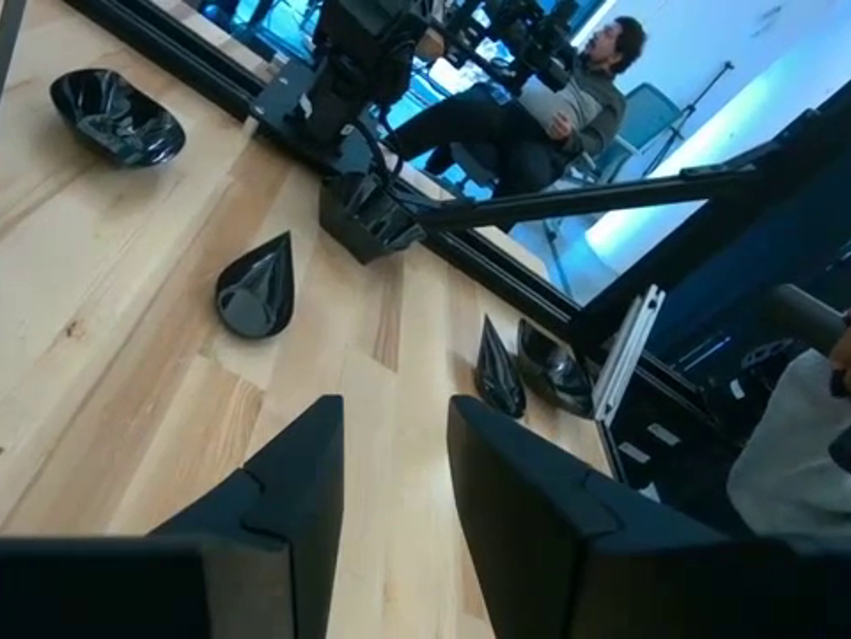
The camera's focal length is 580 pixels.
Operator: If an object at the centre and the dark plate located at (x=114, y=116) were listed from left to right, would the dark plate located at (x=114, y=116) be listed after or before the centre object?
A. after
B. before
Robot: B
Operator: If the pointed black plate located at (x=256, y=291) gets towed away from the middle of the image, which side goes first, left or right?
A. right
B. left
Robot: B
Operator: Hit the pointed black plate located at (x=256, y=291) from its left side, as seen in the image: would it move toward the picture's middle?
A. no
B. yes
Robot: B
